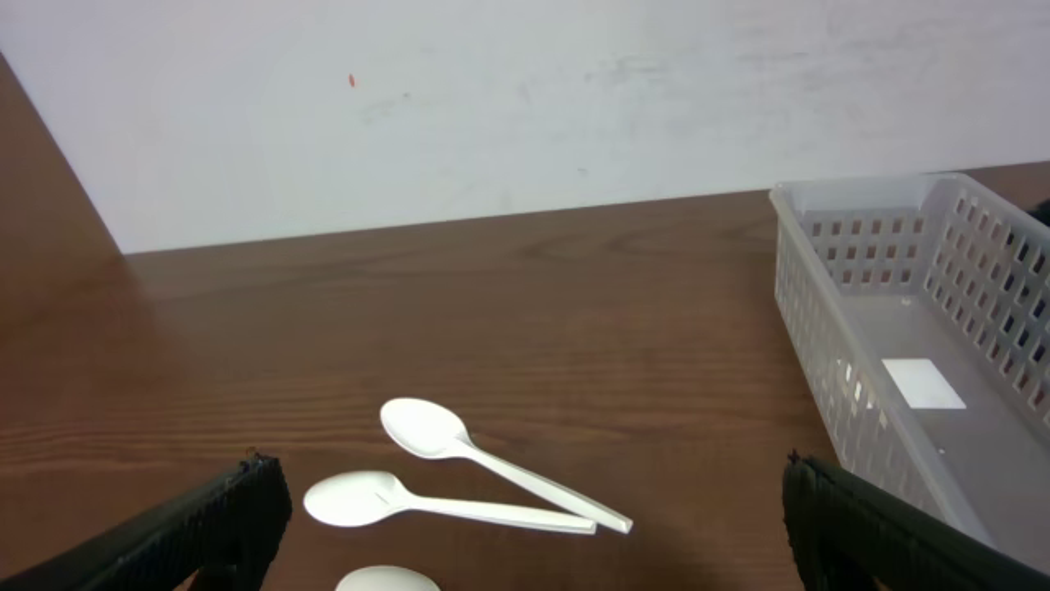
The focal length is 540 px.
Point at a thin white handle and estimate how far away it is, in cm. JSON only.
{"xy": [530, 481], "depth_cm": 29.5}
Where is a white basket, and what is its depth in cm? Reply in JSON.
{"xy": [913, 265], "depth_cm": 38.2}
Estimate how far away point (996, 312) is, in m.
0.313
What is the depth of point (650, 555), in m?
0.255
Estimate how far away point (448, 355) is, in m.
0.409
